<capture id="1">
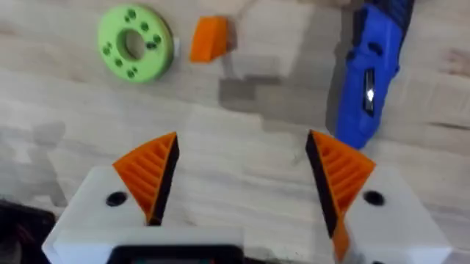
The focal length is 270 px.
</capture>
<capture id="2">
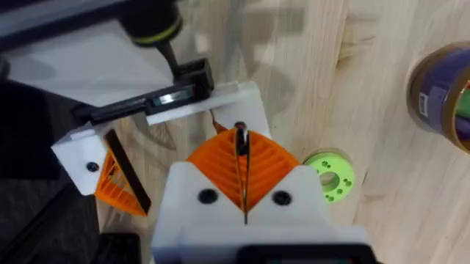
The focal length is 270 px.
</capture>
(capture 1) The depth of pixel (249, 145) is thirty-seven centimetres.
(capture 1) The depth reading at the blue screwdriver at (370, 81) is twenty-eight centimetres.
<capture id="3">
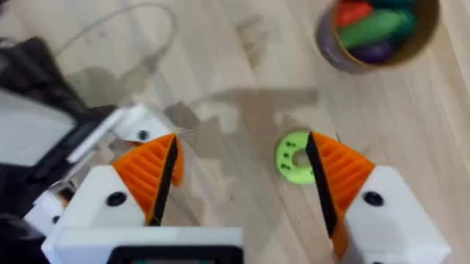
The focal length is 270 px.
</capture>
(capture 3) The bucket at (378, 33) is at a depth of thirty-six centimetres.
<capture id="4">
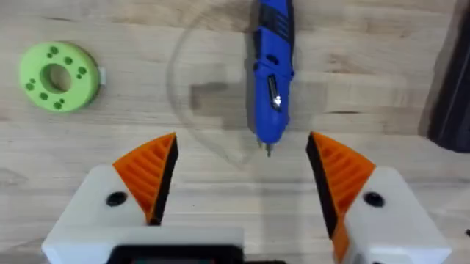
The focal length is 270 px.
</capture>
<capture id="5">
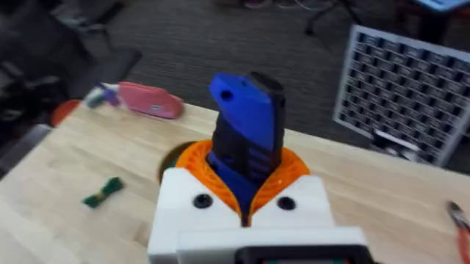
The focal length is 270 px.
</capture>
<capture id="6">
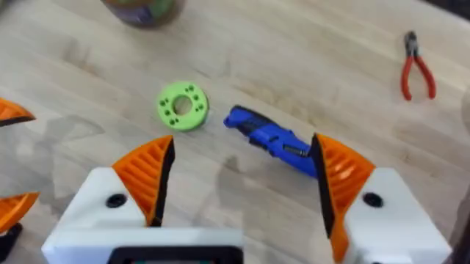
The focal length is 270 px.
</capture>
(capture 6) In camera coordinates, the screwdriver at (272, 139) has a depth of forty-five centimetres.
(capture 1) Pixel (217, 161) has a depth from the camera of thirty-nine centimetres.
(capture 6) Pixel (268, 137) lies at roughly forty-five centimetres from the camera.
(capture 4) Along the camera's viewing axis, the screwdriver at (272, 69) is thirty-four centimetres out.
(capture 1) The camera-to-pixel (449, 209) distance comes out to thirty-seven centimetres.
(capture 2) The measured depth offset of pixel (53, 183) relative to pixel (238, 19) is one hundred centimetres.
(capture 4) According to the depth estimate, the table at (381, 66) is thirty-nine centimetres from the camera.
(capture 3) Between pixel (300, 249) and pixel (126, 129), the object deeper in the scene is pixel (300, 249).
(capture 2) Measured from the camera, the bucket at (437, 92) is thirty-four centimetres away.
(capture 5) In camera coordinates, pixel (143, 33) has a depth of three hundred fourteen centimetres.
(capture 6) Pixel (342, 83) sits fifty-one centimetres from the camera.
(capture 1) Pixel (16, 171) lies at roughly forty-five centimetres from the camera.
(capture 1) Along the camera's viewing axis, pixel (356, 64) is twenty-eight centimetres out.
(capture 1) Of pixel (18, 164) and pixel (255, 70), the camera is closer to pixel (255, 70).
